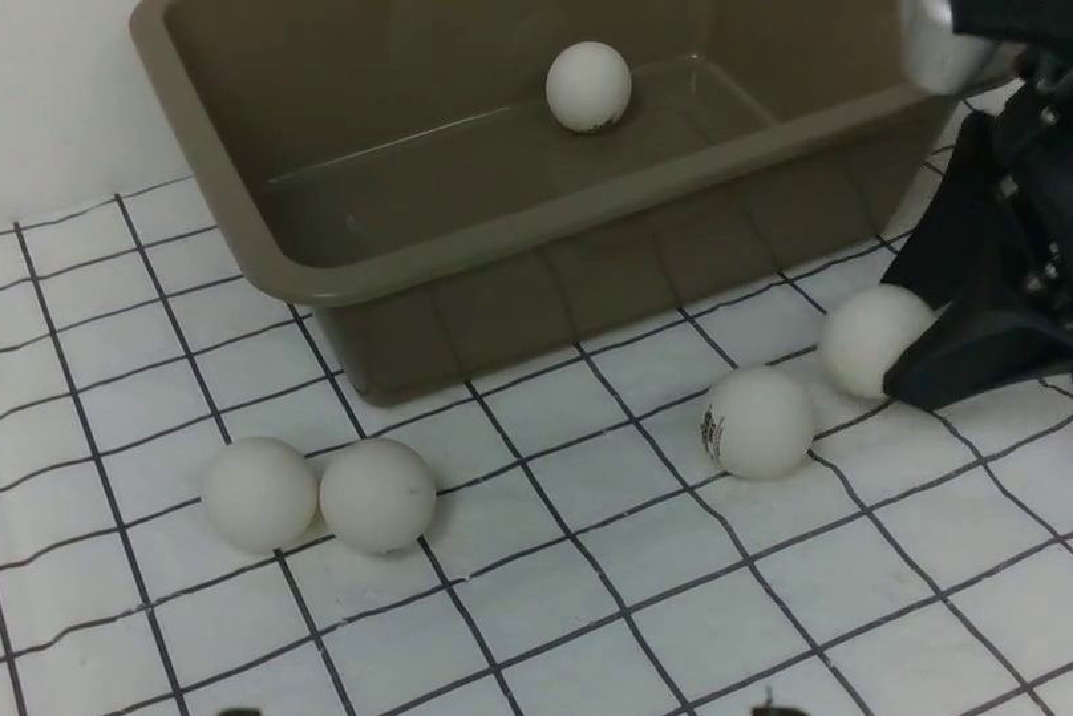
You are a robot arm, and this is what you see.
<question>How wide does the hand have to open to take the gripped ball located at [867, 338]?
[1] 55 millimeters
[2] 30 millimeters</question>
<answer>2</answer>
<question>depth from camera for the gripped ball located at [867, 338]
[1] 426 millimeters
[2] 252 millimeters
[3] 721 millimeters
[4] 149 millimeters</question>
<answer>1</answer>
